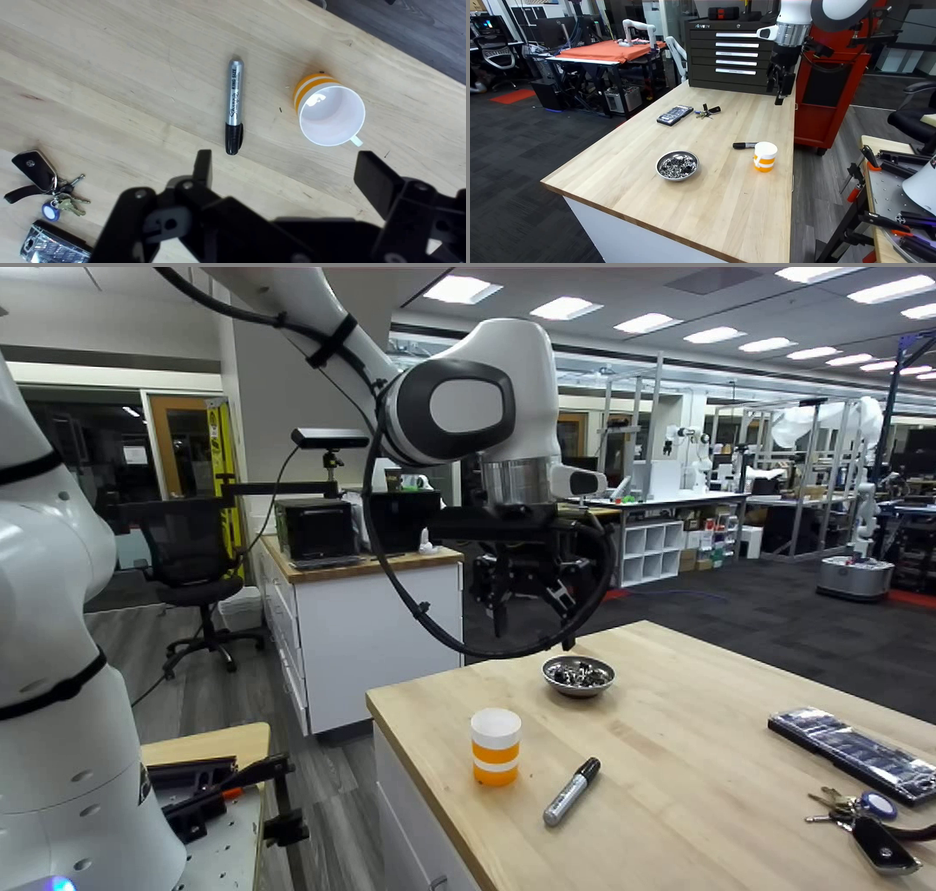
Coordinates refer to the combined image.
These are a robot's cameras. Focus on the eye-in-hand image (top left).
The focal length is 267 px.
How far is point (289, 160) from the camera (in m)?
0.42
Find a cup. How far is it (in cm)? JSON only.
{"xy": [327, 111], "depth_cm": 37.6}
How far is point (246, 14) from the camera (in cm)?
34.1
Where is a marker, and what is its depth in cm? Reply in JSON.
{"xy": [235, 105], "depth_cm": 37.0}
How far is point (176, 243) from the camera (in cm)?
50.9
